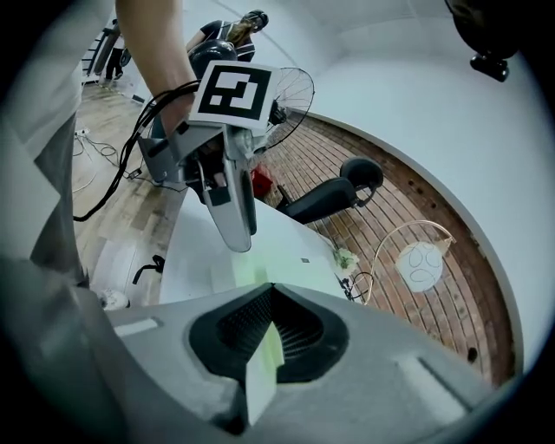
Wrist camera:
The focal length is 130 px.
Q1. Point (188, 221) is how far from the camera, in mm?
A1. Around 198 millimeters

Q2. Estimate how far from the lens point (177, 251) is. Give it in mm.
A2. Around 155 millimeters

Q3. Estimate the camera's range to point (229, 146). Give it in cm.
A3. Around 9.5 centimeters

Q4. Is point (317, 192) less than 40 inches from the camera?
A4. Yes

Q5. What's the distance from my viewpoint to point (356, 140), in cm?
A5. Around 90.1 centimeters

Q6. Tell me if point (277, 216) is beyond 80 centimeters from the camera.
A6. No

